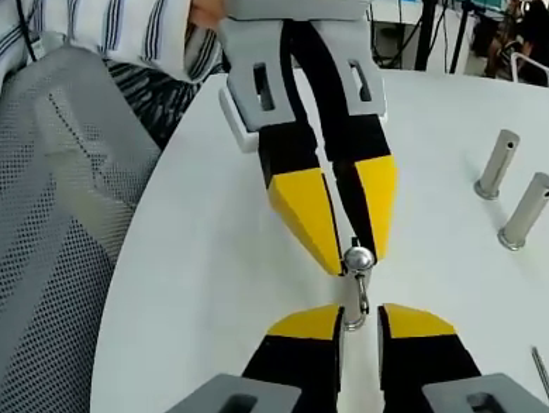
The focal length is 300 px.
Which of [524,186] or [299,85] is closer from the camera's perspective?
[524,186]

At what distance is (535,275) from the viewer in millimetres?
156

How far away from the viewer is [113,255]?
0.239m

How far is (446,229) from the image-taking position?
0.666 feet

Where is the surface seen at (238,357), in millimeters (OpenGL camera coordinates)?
(-25, -86, -156)

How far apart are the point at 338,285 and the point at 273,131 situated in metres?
0.109

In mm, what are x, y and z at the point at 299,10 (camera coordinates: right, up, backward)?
(7, 95, -123)

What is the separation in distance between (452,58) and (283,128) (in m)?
1.908

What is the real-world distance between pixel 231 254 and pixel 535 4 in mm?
2246

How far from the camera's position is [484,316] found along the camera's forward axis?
5.78 inches

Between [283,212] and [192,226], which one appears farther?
[192,226]

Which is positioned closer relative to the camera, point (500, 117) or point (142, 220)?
point (142, 220)

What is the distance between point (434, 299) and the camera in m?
0.164

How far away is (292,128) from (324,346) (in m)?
0.087

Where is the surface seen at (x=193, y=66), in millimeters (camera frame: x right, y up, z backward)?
(-66, 101, -202)

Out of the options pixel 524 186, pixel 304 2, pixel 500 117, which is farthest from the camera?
pixel 500 117

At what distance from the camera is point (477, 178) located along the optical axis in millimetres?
240

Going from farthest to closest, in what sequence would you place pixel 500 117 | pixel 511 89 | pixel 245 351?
pixel 511 89, pixel 500 117, pixel 245 351

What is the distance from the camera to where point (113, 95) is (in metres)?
0.267

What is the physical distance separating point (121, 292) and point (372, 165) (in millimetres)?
188

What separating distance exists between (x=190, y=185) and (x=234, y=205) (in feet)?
0.175

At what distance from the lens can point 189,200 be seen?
0.253 metres

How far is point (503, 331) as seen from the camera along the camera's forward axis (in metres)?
0.135
